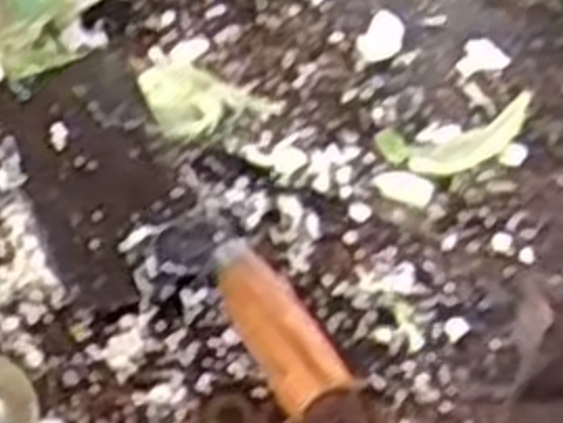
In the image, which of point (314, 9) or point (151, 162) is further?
point (314, 9)

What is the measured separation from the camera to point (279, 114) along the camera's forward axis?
84.0 centimetres

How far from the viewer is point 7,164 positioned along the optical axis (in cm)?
76.6

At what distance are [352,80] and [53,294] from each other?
0.265m

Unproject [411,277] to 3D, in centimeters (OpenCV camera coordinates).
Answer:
(6.4, 3.2, 72.9)

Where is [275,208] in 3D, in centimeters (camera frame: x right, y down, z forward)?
(-0.3, -0.2, 76.0)

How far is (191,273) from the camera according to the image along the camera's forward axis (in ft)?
2.327

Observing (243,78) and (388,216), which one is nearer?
(388,216)

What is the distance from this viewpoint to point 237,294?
678 millimetres

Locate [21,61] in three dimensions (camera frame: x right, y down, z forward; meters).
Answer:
(-0.150, -0.087, 0.840)

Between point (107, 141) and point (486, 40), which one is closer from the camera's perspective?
point (107, 141)

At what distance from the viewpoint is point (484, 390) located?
0.690m

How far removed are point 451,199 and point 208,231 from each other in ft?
0.477

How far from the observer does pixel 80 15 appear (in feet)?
2.853

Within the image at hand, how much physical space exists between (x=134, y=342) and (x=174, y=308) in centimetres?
2.9

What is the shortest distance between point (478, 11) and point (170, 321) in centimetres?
37.4

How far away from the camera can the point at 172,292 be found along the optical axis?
0.706 meters

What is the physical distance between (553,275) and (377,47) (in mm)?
215

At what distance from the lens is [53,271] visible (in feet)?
2.330

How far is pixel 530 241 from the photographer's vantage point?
775mm

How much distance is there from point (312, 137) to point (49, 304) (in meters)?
0.202
